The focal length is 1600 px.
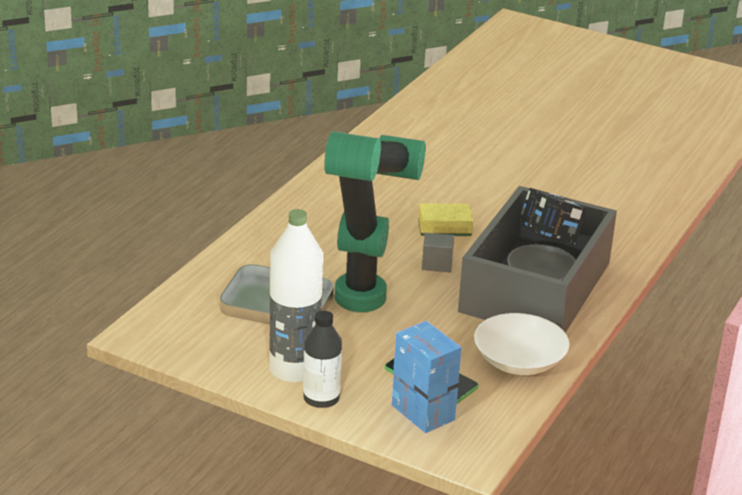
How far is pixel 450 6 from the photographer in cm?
555.7

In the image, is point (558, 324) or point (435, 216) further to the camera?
point (435, 216)

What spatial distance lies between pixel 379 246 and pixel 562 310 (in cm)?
34.7

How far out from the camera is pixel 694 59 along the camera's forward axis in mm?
3952

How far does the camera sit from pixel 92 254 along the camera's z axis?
185.53 inches

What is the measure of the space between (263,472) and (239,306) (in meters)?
1.064

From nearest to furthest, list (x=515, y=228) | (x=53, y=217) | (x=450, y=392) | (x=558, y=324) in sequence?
(x=450, y=392), (x=558, y=324), (x=515, y=228), (x=53, y=217)

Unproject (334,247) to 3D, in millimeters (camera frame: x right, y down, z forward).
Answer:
(-72, -1, 3134)

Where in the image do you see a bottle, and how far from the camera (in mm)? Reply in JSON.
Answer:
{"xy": [322, 363], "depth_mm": 2646}

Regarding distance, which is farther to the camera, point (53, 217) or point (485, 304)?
point (53, 217)

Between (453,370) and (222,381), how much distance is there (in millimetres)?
412

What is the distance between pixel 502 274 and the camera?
2876 mm

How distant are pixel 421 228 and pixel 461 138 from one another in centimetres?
43.3

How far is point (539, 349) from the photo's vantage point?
2.857 metres

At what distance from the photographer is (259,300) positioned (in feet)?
9.704

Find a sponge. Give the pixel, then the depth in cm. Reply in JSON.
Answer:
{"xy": [445, 219], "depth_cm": 317.0}

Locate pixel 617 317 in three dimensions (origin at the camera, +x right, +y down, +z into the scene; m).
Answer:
(0.457, 0.130, 2.967)

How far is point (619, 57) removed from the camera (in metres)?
3.944

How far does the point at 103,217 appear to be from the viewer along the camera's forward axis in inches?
192.71
